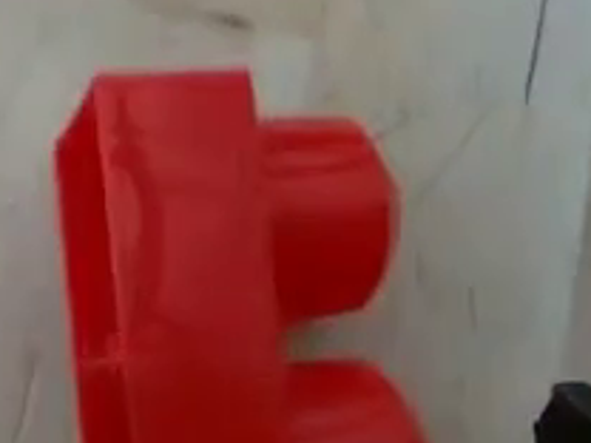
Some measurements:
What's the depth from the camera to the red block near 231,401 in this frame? ~0.097 metres
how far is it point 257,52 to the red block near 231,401 ~0.059 metres
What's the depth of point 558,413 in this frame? ~0.104 metres
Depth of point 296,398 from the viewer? ~0.106 metres
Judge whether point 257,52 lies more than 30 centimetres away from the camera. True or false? false
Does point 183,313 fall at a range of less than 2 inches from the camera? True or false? false
